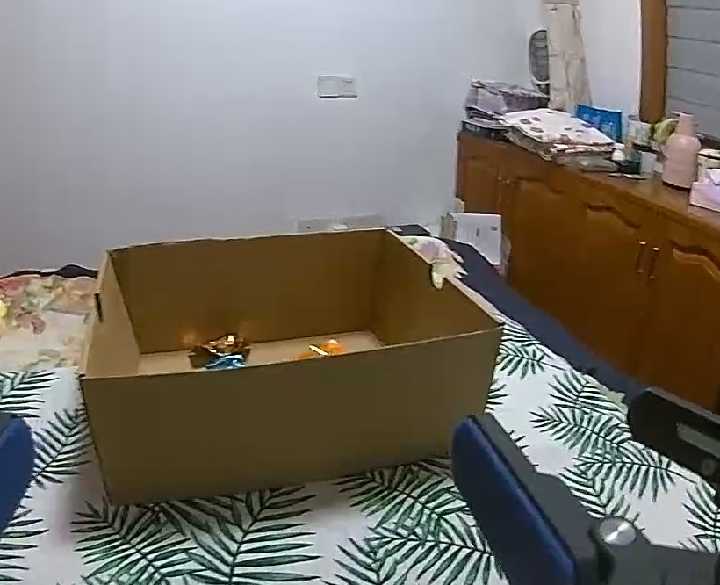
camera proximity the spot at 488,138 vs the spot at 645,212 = spot at 645,212
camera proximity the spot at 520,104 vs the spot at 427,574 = spot at 427,574
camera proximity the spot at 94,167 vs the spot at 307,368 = spot at 307,368
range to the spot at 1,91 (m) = 1.56
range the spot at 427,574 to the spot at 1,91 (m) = 2.05
